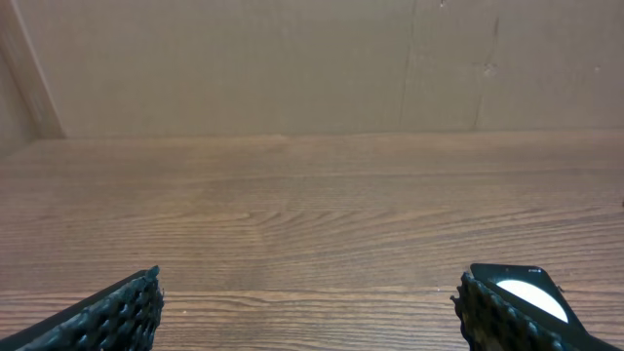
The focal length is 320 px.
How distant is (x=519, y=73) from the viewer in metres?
0.569

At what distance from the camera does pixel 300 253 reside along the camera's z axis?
13.51 inches

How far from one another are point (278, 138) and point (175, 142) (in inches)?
7.68

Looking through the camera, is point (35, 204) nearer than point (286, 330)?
No

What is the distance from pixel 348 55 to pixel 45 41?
0.533 meters

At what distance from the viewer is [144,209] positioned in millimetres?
419

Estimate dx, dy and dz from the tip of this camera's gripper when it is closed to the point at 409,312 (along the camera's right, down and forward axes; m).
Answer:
(0.086, 0.086, 0.181)

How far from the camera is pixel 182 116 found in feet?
2.012

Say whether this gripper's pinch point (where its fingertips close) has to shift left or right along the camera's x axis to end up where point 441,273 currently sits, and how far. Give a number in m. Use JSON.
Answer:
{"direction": "right", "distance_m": 0.128}

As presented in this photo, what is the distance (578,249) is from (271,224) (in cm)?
33.9

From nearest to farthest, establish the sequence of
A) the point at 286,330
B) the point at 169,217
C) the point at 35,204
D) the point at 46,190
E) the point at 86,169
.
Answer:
1. the point at 286,330
2. the point at 169,217
3. the point at 35,204
4. the point at 46,190
5. the point at 86,169

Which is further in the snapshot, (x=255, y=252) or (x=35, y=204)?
(x=35, y=204)

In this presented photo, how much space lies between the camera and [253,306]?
28.6 centimetres

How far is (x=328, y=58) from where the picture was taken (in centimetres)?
56.1

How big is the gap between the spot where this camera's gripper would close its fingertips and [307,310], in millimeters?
204

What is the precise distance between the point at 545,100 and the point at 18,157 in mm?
976

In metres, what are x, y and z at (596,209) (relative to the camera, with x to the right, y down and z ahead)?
(0.357, 0.042, 0.395)

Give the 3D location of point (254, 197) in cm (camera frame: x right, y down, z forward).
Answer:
(-8.0, 2.9, 43.7)

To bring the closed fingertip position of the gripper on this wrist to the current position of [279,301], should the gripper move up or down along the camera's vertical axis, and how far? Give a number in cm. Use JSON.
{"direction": "down", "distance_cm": 8.1}

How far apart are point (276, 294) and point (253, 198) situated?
0.551 feet

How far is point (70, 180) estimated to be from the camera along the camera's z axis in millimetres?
488

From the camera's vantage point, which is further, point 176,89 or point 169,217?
point 176,89

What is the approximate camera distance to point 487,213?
0.395 meters

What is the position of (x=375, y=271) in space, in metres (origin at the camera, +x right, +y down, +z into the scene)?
(0.063, 0.096, 0.317)

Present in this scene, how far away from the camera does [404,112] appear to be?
0.605 meters

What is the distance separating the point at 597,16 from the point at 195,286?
73.0 centimetres

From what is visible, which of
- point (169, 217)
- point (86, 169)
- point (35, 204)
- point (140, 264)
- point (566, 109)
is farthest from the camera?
point (566, 109)
